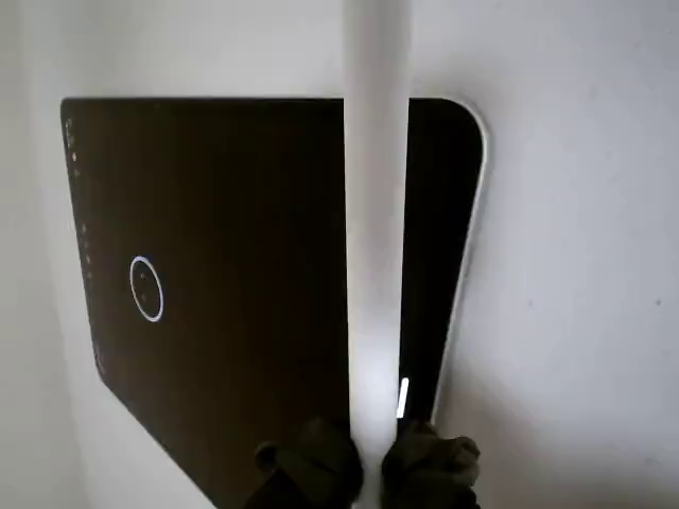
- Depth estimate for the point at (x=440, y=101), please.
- ~7.8 cm.
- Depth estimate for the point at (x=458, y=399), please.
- ~9.3 cm.
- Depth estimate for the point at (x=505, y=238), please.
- ~7.8 cm.
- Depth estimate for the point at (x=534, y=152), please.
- ~7.1 cm.
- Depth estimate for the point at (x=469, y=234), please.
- ~8.2 cm.
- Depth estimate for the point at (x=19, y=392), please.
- ~38.4 cm.
